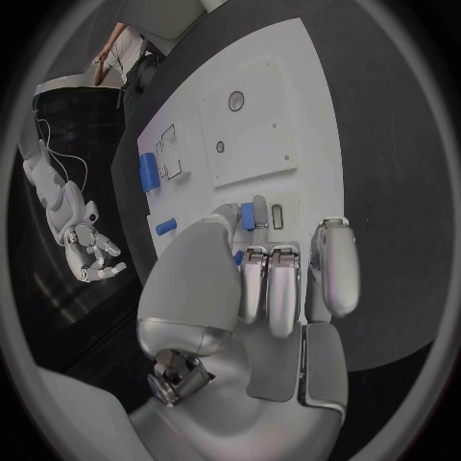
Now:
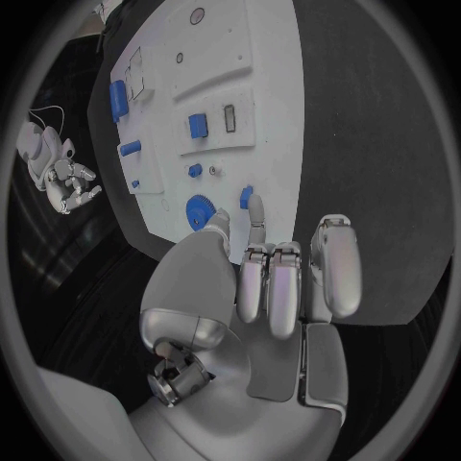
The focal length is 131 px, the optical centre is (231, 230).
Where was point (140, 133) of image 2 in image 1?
[175, 211]
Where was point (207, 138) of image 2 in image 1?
[254, 233]
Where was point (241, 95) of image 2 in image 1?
[289, 195]
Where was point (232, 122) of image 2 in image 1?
[280, 220]
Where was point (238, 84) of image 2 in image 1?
[283, 182]
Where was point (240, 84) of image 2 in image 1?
[285, 182]
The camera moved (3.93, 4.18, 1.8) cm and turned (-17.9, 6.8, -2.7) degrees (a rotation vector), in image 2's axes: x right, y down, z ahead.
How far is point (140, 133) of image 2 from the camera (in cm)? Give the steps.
In image 1: (175, 211)
Lens distortion: too large to triangulate
Depth by eye ≈ 17.6 cm
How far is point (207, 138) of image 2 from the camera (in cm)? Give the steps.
In image 1: (254, 233)
Lens distortion: too large to triangulate
Depth by eye ≈ 14.5 cm
